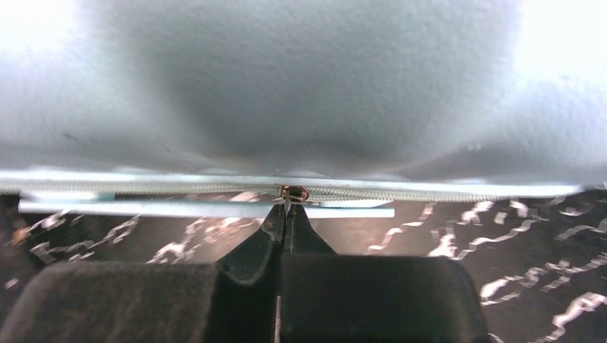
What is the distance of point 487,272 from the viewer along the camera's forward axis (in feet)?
0.917

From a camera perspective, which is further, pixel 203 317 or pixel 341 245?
pixel 341 245

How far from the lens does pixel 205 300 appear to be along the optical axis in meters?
0.035

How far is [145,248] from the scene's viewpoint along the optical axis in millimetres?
270

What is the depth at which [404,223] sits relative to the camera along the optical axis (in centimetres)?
27.8

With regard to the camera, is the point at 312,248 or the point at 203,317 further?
the point at 312,248

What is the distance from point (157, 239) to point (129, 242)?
0.97 inches

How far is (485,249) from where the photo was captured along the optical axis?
280mm

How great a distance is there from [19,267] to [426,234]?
35.9 centimetres

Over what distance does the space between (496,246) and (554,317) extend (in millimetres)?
85

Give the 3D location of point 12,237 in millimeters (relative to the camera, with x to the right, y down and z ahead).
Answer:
(-254, 55, 268)

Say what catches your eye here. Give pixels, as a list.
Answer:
- shell (300, 93)

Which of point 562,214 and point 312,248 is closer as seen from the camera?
point 312,248

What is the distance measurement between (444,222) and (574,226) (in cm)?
12.2

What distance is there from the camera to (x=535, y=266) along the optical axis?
28.1 centimetres

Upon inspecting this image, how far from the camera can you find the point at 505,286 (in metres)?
0.280

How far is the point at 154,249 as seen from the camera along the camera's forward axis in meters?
0.270

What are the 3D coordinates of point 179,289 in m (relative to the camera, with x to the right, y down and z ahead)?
(-0.013, 0.012, 0.031)
